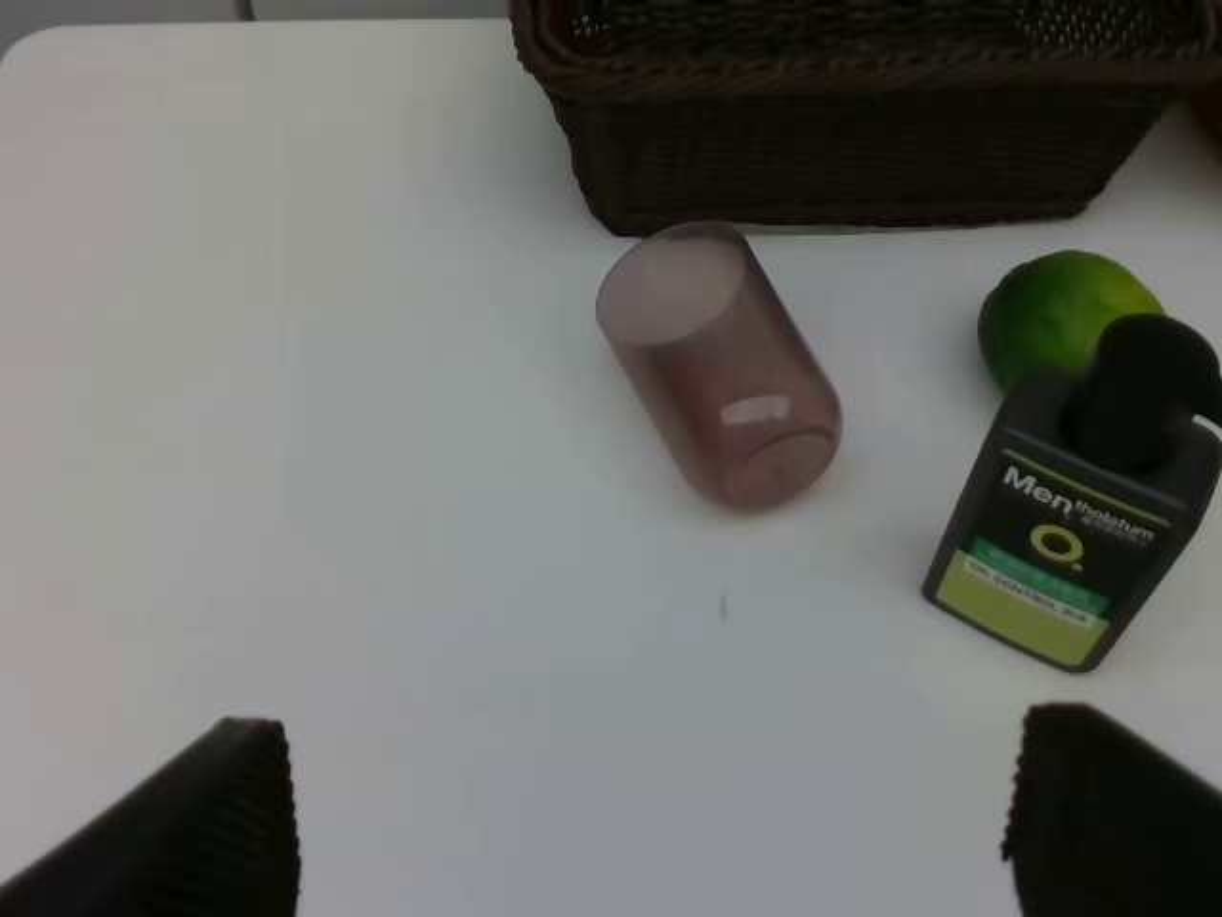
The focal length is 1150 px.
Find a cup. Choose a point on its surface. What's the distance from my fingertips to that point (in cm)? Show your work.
Where the fingertips would meet: pixel (652, 748), depth ≈ 12.4 cm
Cup: pixel (720, 365), depth ≈ 40.9 cm
Ahead = object depth − fingertip depth = 40.9 − 12.4 = 28.5 cm
Right of the fingertips ≈ 3.2 cm
Down from the fingertips ≈ -6.6 cm
Distance = √(ahead² + right² + down²) = √(28.5² + 3.2² + (-6.6)²) = 29.4 cm
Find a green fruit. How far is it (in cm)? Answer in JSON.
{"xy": [1064, 312], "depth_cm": 44.0}
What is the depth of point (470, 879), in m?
0.363
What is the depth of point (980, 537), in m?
0.372
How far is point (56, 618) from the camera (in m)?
0.414
